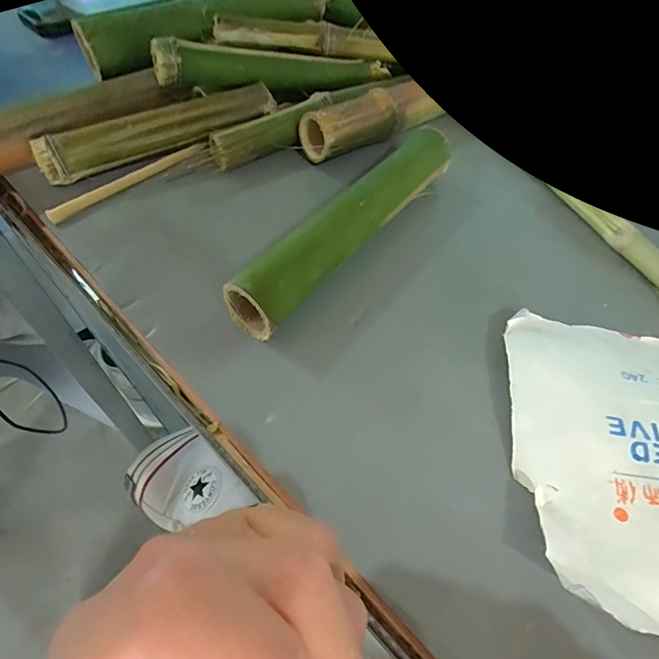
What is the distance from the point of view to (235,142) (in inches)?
11.07

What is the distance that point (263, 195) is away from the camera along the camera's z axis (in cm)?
28.5

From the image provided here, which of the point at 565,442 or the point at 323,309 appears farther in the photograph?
the point at 323,309

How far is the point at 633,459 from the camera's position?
0.170m

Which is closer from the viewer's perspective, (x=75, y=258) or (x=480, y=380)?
(x=480, y=380)

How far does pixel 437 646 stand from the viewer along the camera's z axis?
136 mm

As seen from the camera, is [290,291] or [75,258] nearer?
[290,291]

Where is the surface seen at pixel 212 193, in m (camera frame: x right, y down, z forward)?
(-0.077, -0.089, 0.271)

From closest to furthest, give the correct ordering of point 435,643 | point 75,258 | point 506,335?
point 435,643 < point 506,335 < point 75,258

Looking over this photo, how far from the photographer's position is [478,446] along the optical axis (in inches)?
7.03

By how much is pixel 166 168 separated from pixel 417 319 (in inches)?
7.89

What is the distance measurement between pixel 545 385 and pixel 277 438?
0.121 meters

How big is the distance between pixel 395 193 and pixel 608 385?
0.484 ft

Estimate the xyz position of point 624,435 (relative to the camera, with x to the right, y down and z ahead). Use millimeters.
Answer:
(124, 44, 173)

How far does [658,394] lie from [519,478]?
8.0cm

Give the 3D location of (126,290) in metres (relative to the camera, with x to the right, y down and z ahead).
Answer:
(-0.108, -0.021, 0.219)

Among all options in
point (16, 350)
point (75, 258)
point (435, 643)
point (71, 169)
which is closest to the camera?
point (435, 643)

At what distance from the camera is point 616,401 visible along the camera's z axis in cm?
18.2

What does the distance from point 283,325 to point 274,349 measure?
0.013 m

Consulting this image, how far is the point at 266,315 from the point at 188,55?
0.201 meters

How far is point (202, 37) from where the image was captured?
0.330m

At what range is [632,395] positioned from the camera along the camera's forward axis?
185 millimetres

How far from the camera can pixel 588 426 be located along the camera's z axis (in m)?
0.176
